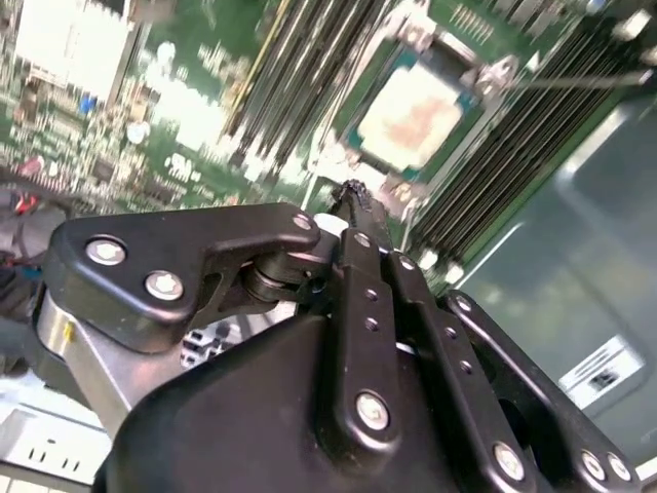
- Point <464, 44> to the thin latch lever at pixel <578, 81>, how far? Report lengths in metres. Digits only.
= 0.063
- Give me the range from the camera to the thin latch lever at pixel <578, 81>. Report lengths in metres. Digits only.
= 0.206
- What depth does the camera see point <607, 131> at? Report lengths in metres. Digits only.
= 0.218
